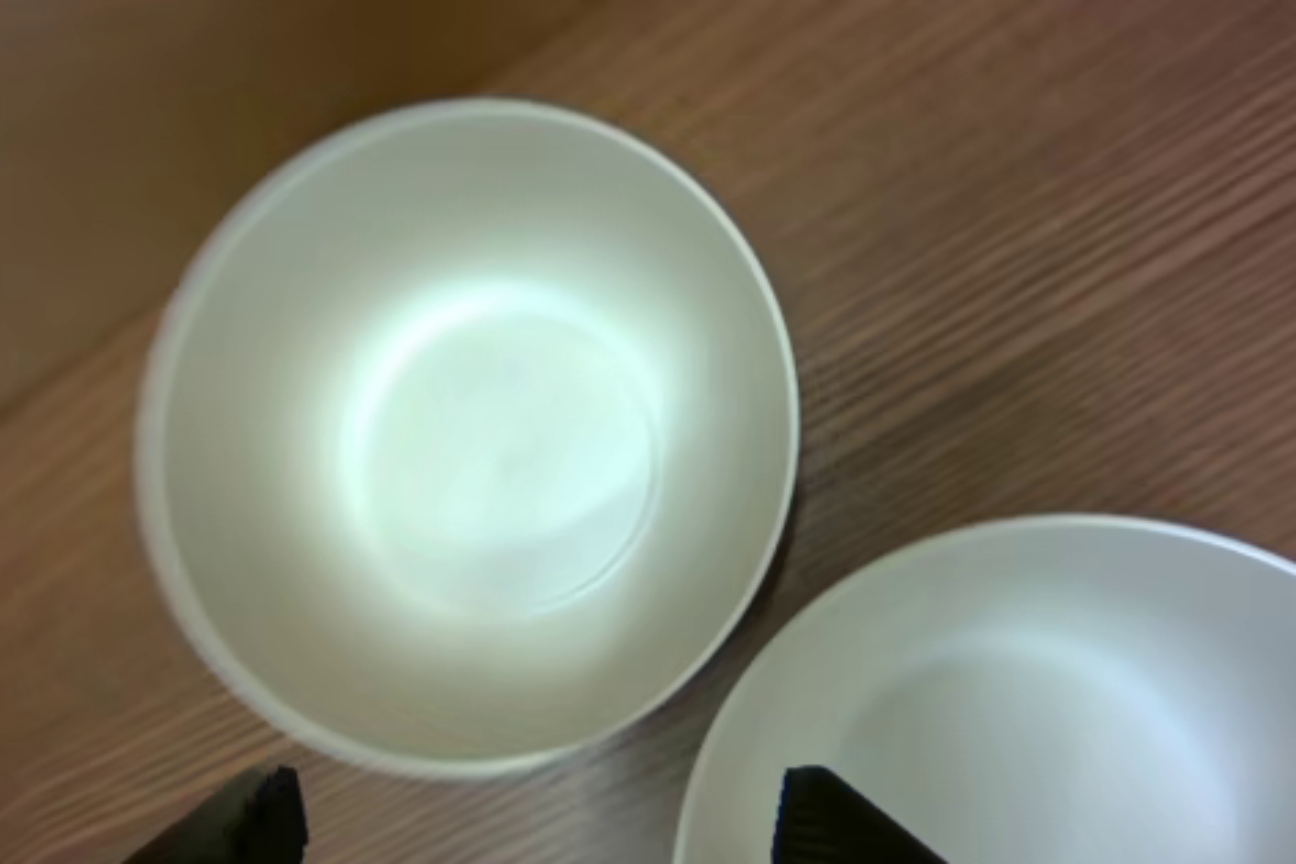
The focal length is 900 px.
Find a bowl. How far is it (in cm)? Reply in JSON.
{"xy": [466, 452], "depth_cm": 28.6}
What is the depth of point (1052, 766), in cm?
24.0
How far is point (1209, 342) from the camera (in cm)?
24.6
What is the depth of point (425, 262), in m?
0.27
